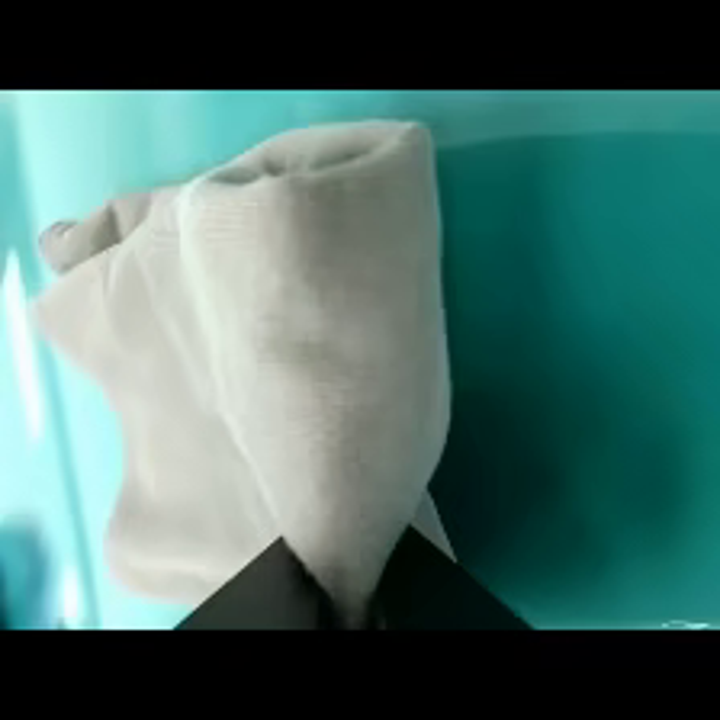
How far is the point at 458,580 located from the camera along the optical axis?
119mm

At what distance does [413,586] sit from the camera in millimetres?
118

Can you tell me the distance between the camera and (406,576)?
0.122 metres

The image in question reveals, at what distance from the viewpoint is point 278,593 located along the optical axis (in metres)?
0.117

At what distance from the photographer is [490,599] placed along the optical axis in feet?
0.371

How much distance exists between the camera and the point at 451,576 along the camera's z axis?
120 mm
